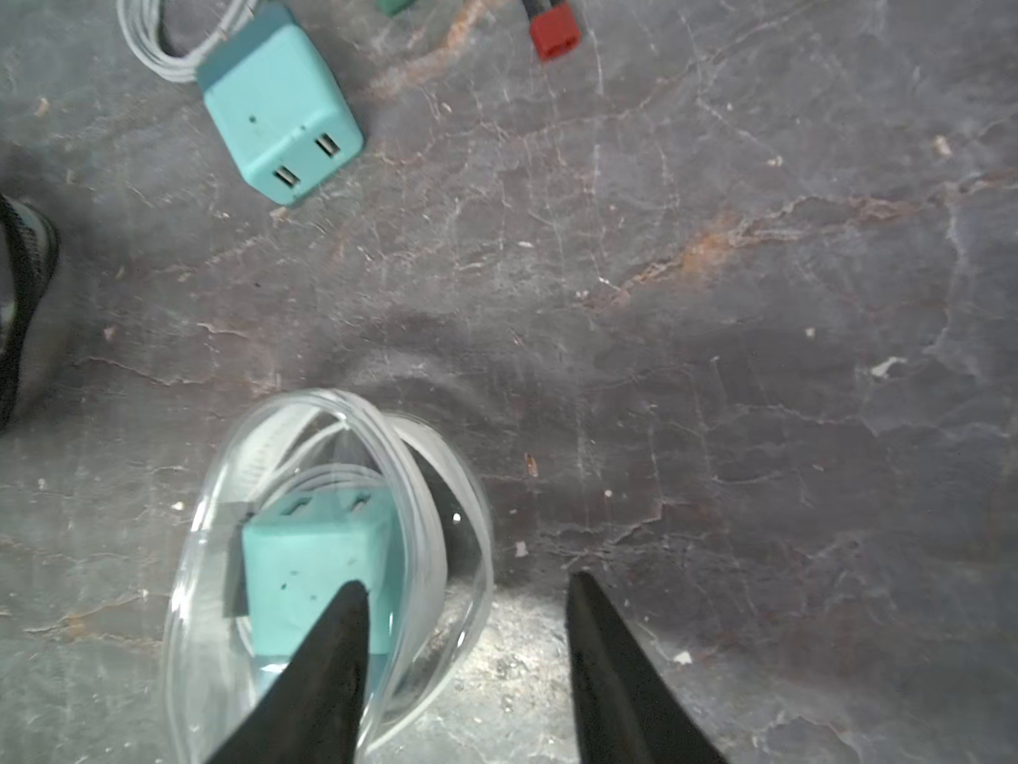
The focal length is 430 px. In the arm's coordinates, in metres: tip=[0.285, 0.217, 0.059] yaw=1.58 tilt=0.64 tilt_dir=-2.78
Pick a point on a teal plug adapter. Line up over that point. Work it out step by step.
Teal plug adapter: pixel (271, 93)
Where the gripper would land: (497, 559)
Offset right in the image ~ -0.069 m
Offset up in the image ~ 0.139 m
Image right, in the arm's axes = (cos(yaw), sin(yaw)) = (cos(1.58), sin(1.58)) = (-0.009, 1.000)
Image up, in the arm's axes = (-sin(yaw), cos(yaw)) = (-1.000, -0.009)
Move = offset right * image right + offset up * image up = -0.069 * (-0.009, 1.000) + 0.139 * (-1.000, -0.009) = (-0.138, -0.070) m
New position = tip + move = (0.285, 0.217) + (-0.138, -0.070) = (0.147, 0.147) m
Length of the move = sqrt((-0.138)**2 + (-0.070)**2) = 0.155 m
Lined up to begin with (within 0.02 m)? 0.155 >= 0.02, so no
